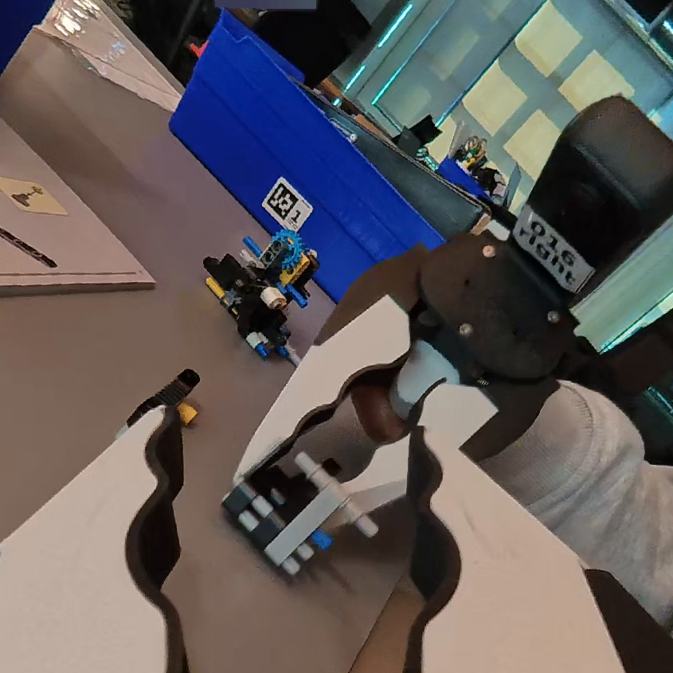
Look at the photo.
Q: Compute the depth of the larger build seen at (x=264, y=291) in camera coordinates. In inches, please. No need to be exact. Just the number.
A: 14
Q: What's the as-the-crow-flies distance from the larger build seen at (x=264, y=291) to the sub-assembly seen at (x=289, y=510) in inches? No need to be exact. Just the number.
A: 6
Q: the camera and the sub-assembly seen at (x=289, y=510) more than 17in apart?
A: No
Q: Who's farther from the camera here, the surface at (x=199, y=224) or the surface at (x=268, y=359)?
A: surface at (x=199, y=224)
Q: How far off is the surface at (x=502, y=539) from whoever took this picture in inches? No need to be exact. Just the number.
A: 4
Q: Find the depth of the surface at (x=393, y=389). In inches, please. No need to be exact. Just the number.
A: 12
